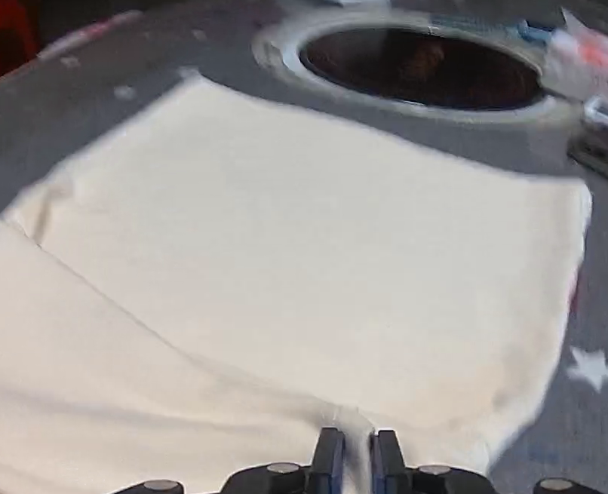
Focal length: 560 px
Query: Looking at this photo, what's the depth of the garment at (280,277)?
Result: 24.6 centimeters.
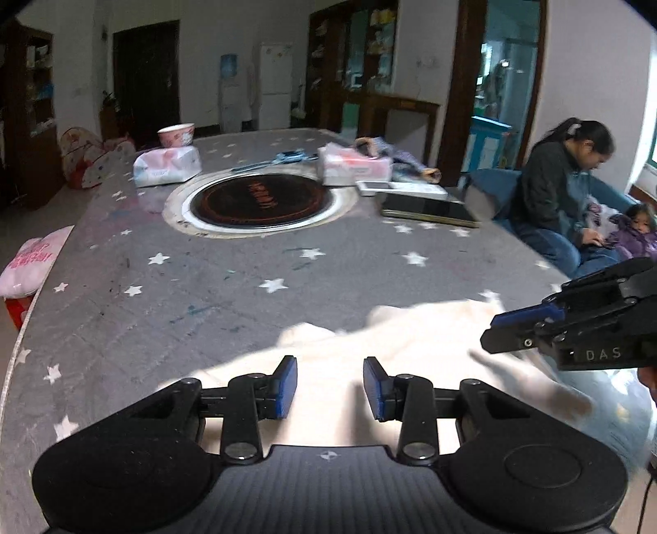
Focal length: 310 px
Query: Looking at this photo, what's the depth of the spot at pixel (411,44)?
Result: 215.8 centimeters.
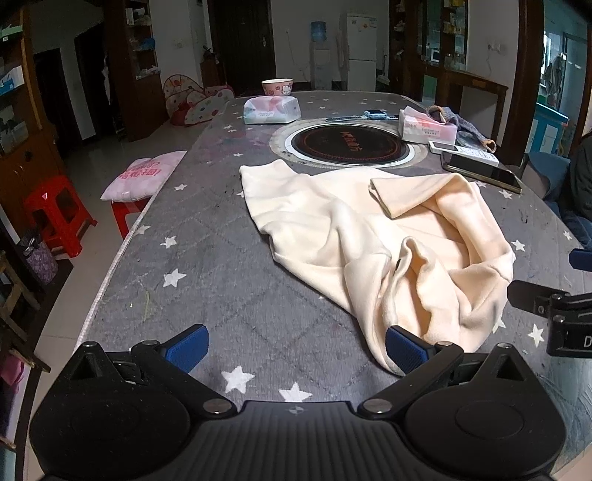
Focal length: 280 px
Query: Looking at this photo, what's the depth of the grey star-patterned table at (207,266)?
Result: 27.1 centimeters.
